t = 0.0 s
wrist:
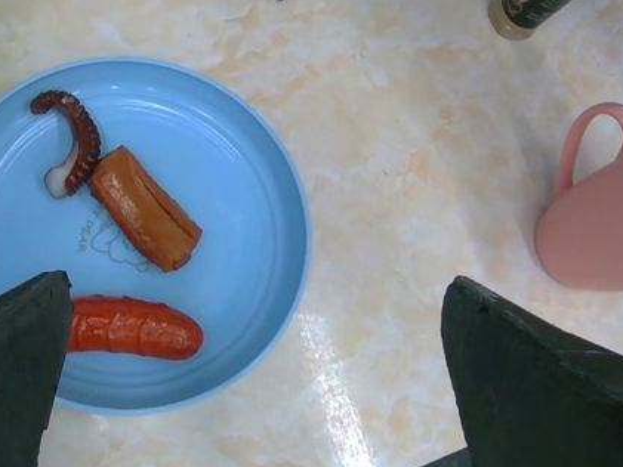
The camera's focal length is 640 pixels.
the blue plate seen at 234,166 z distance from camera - 15.2 inches
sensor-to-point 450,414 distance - 15.8 inches
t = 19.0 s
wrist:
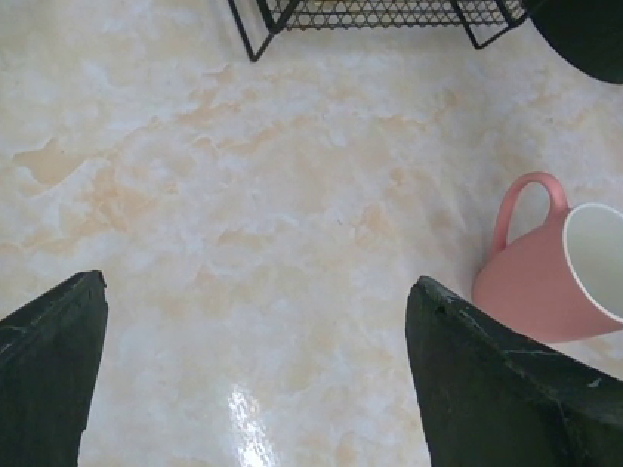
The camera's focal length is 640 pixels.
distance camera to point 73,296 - 4.8 inches
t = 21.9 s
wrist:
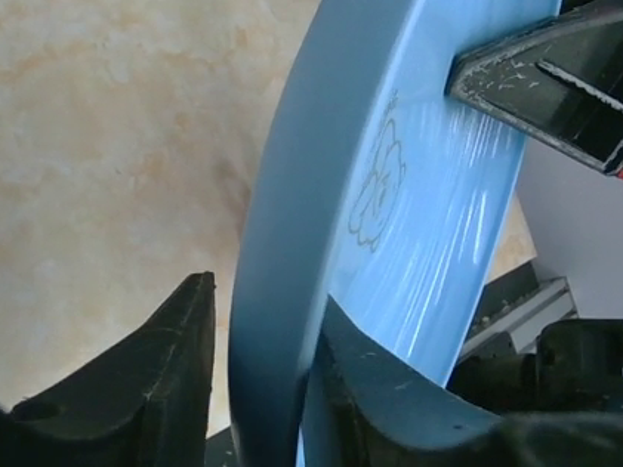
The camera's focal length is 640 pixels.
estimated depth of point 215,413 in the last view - 16.2 inches
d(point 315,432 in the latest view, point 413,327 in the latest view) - 5.2 inches
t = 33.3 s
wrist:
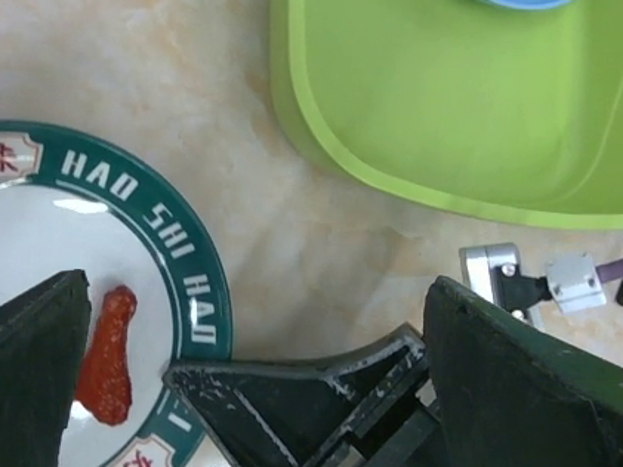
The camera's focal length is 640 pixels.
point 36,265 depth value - 11.2 inches
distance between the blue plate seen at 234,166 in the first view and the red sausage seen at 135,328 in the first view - 4.7 inches
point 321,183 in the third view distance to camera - 3.7 inches
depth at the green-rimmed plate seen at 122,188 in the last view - 11.6 inches
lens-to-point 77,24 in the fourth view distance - 12.5 inches
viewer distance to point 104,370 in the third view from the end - 13.9 inches
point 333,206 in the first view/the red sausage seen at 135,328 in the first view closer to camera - the red sausage seen at 135,328 in the first view
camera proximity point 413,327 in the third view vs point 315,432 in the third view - point 315,432 in the third view
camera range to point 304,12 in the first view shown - 17.5 inches
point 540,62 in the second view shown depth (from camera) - 25.7 inches
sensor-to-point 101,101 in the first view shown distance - 14.3 inches
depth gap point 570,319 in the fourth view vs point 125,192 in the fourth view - 6.2 inches
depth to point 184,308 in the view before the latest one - 4.6 inches
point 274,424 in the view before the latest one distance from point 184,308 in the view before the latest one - 1.1 inches
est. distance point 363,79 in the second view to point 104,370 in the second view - 12.4 inches
